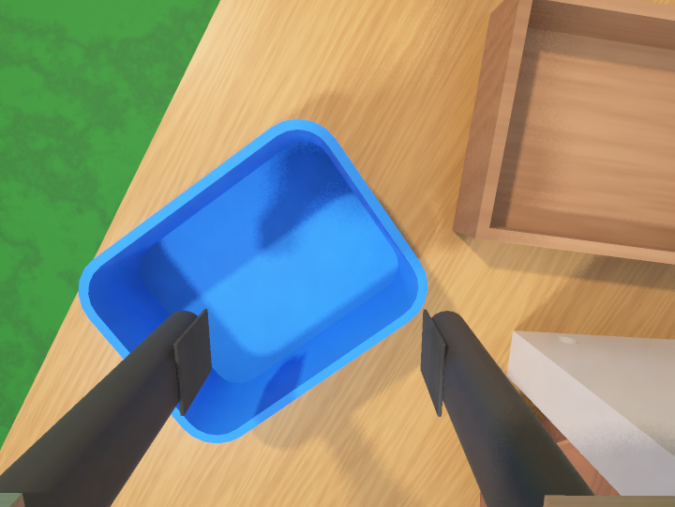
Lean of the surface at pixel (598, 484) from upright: 45 degrees
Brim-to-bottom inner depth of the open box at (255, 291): 5 centimeters
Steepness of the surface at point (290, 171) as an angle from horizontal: 0 degrees
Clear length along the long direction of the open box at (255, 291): 12 centimeters
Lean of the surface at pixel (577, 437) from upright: 0 degrees
